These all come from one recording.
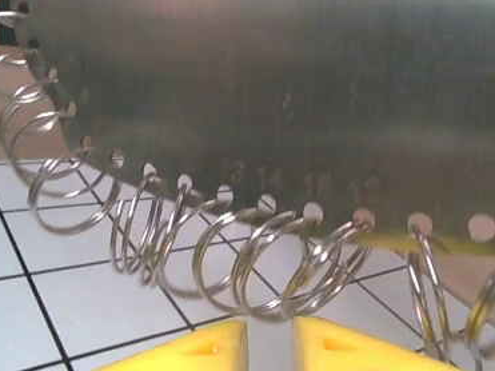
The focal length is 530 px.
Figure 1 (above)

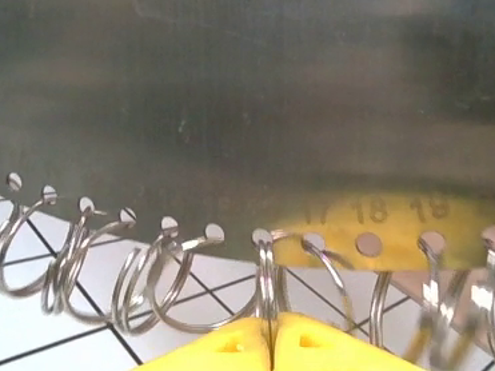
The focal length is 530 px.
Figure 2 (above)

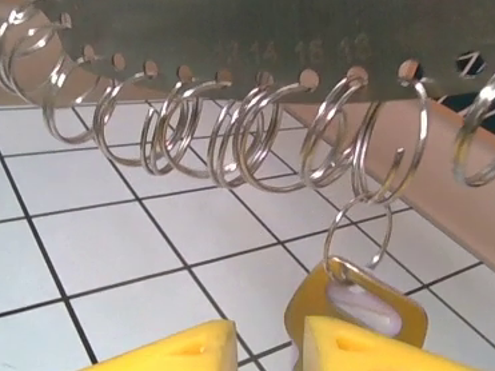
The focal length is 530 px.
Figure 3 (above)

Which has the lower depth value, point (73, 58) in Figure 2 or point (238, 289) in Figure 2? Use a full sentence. When point (73, 58) in Figure 2 and point (238, 289) in Figure 2 are compared by distance to the camera, the closer is point (73, 58) in Figure 2.
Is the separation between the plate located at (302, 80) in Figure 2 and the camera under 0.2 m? Yes
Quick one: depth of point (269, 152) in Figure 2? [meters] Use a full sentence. The image puts point (269, 152) in Figure 2 at a depth of 0.091 m.
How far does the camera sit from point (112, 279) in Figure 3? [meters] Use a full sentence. The camera is separated from point (112, 279) in Figure 3 by 0.413 m.
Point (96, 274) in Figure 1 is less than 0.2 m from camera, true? No
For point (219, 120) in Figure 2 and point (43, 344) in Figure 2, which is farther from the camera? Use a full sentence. Depth comparison of point (219, 120) in Figure 2 and point (43, 344) in Figure 2: the farther is point (43, 344) in Figure 2.
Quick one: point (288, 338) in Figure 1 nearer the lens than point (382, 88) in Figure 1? No
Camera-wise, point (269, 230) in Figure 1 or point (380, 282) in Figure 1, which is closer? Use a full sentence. Looking at point (269, 230) in Figure 1 and point (380, 282) in Figure 1, the camera sits closer to point (269, 230) in Figure 1.
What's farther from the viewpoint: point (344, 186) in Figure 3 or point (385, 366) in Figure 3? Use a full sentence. Measured from the camera, the farther of point (344, 186) in Figure 3 and point (385, 366) in Figure 3 is point (344, 186) in Figure 3.
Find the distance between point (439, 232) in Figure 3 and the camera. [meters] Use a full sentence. Seen from the camera, point (439, 232) in Figure 3 lies at a depth of 0.582 m.
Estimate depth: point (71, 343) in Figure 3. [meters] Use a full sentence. Judging by eye, point (71, 343) in Figure 3 is 0.356 m from the camera.
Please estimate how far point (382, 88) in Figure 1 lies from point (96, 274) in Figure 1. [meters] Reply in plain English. Straight-line distance, point (382, 88) in Figure 1 to point (96, 274) in Figure 1: 0.419 m.
